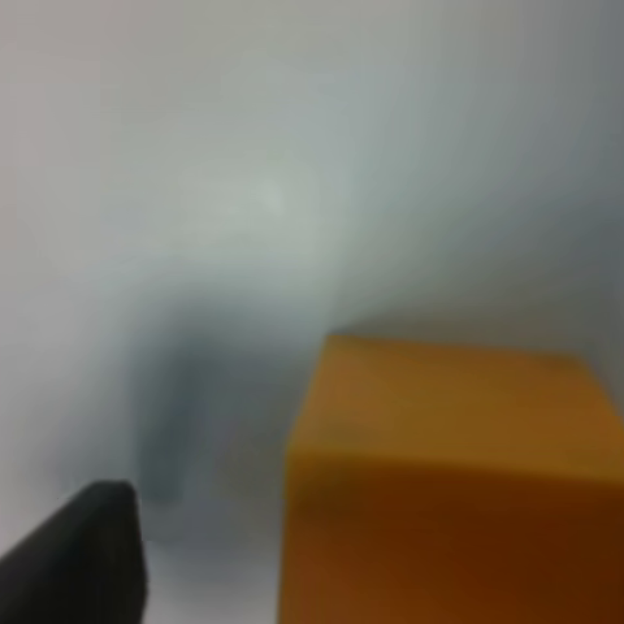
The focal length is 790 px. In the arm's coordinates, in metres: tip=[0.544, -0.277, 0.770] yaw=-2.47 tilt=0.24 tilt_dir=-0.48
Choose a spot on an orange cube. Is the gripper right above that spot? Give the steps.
Orange cube: pixel (466, 469)
Where the gripper would land: (368, 510)
Offset right in the picture ≈ 0.012 m
Offset up in the picture ≈ 0.017 m
Picture right, in the arm's axes = (cos(yaw), sin(yaw)) = (cos(-2.47), sin(-2.47)) = (-0.783, -0.622)
Picture up, in the arm's axes = (-sin(yaw), cos(yaw)) = (0.622, -0.783)
Move = offset right × picture right + offset up × picture up = 0.012 × (-0.783, -0.622) + 0.017 × (0.622, -0.783) = (0.001, -0.021) m
Goal = tip + move = (0.544, -0.277) + (0.001, -0.021) = (0.545, -0.298) m
Length of the move = √(0.001² + (-0.021)²) = 0.021 m
Lined up (within 0.02 m)? 0.021 ≥ 0.02, so no
